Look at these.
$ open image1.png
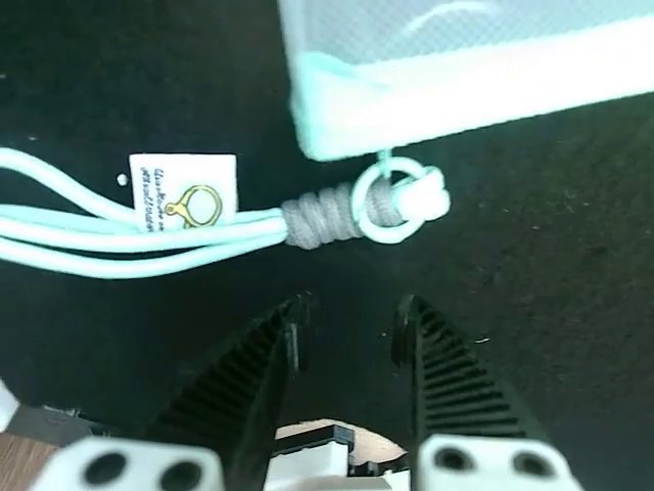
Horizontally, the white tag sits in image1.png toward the left.
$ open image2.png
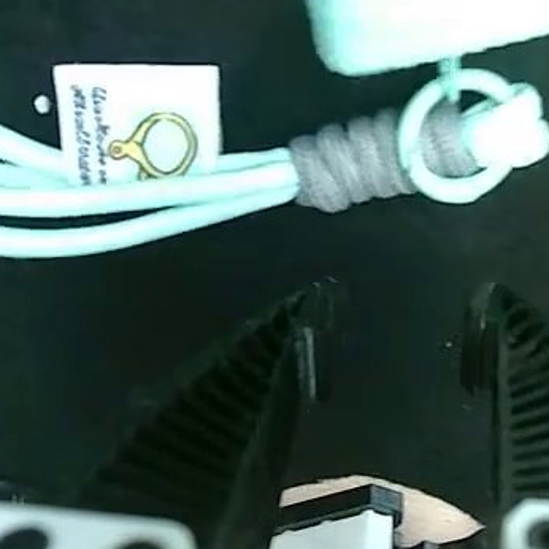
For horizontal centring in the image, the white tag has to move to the right.
